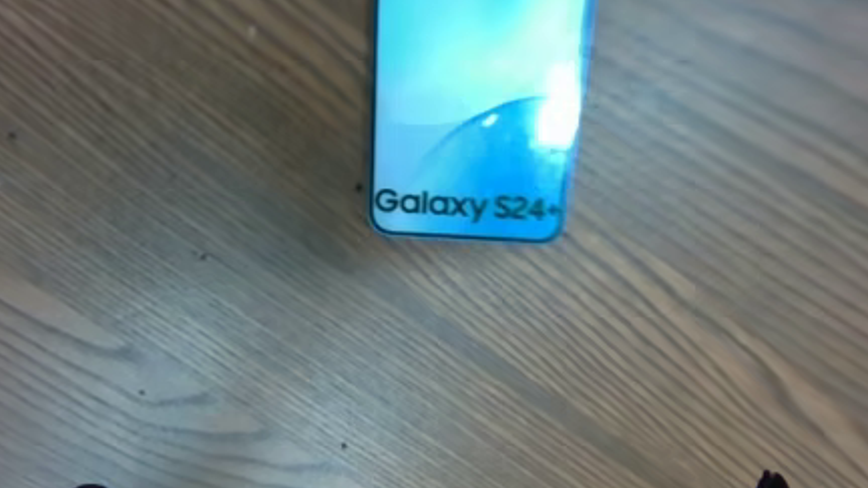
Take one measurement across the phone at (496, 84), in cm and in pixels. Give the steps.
Physical size ≈ 7.4 cm
Opposite edges: (373, 80), (582, 87)
Size in pixels = √((582 - 373)² + (87 - 80)²) = 209 px
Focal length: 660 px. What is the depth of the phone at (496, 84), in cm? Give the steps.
Distance = focal length · physical size / size in pixels = 660 · 7.4 / 209 = 23.4 cm
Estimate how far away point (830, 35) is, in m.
0.236
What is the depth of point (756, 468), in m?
0.304
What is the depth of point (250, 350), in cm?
28.0
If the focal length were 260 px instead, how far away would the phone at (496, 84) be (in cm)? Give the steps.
Distance = focal length · physical size / size in pixels = 260 · 7.4 / 209 = 9.2 cm
